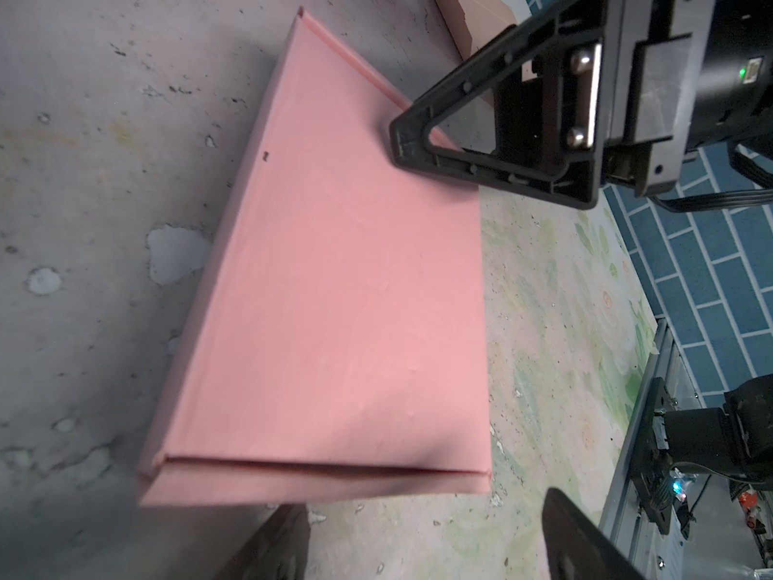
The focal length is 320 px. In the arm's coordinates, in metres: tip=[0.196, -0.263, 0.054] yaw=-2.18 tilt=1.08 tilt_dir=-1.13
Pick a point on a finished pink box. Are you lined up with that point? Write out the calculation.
Finished pink box: at (324, 397)
Going straight down, the gripper lands at: (411, 504)
Gap right in the image ≈ -0.030 m
Gap up in the image ≈ 0.025 m
Image right, in the arm's axes = (cos(yaw), sin(yaw)) = (cos(-2.18), sin(-2.18)) = (-0.572, -0.820)
Image up, in the arm's axes = (-sin(yaw), cos(yaw)) = (0.820, -0.572)
Move = gap right * image right + gap up * image up = -0.030 * (-0.572, -0.820) + 0.025 * (0.820, -0.572) = (0.038, 0.010) m
Goal = tip + move = (0.196, -0.263) + (0.038, 0.010) = (0.234, -0.253) m
Distance to move = sqrt(0.038^2 + 0.010^2) = 0.039 m
Lined up (within 0.02 m)? 0.039 >= 0.02, so no
